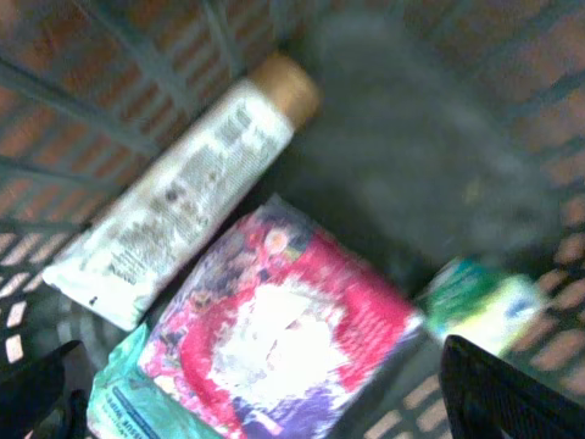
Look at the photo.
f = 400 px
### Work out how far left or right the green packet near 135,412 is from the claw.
Left: 8.5 centimeters.

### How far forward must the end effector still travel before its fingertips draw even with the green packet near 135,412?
Approx. 10.3 centimeters.

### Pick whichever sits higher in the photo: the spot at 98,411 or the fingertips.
The fingertips.

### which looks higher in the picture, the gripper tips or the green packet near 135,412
The gripper tips.

